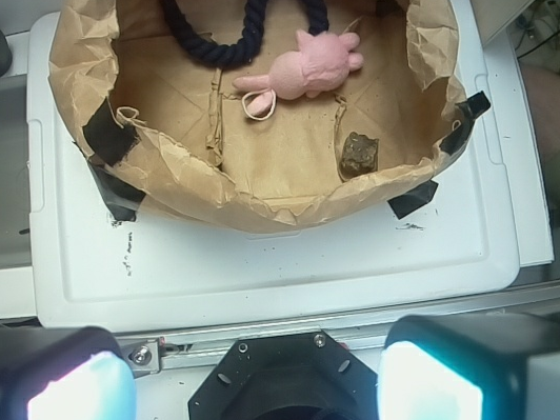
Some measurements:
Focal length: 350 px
> the depth at the rock @ (358, 155)?
A. 0.133 metres B. 0.286 metres
B.
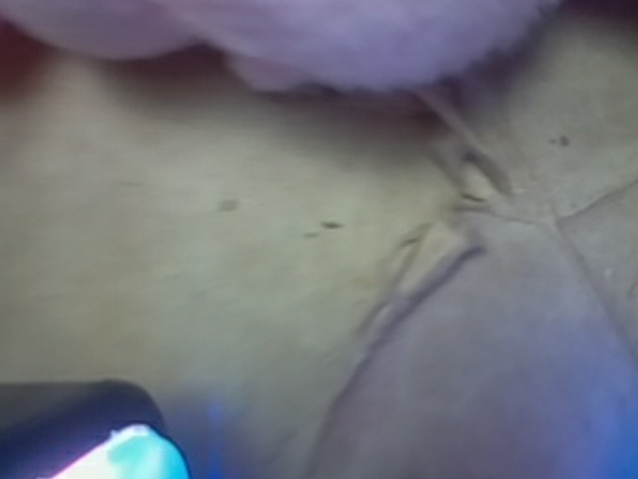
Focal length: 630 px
> the depth at the surface at (601, 353)?
A. 0.047 metres B. 0.069 metres
B.
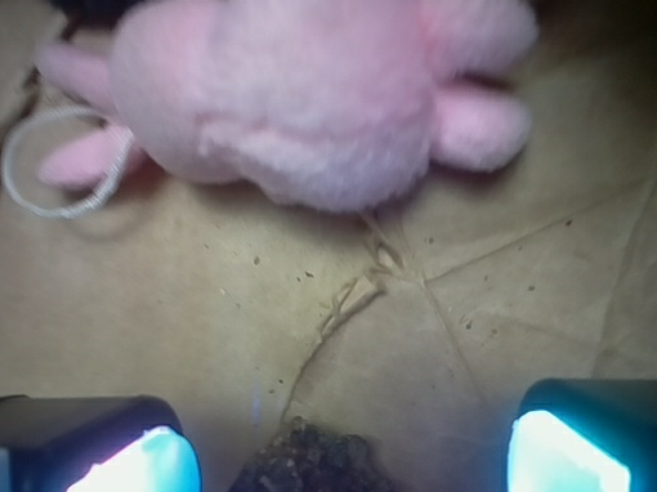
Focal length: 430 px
> the depth at the surface at (566, 322)?
A. 0.088 metres B. 0.056 metres
A.
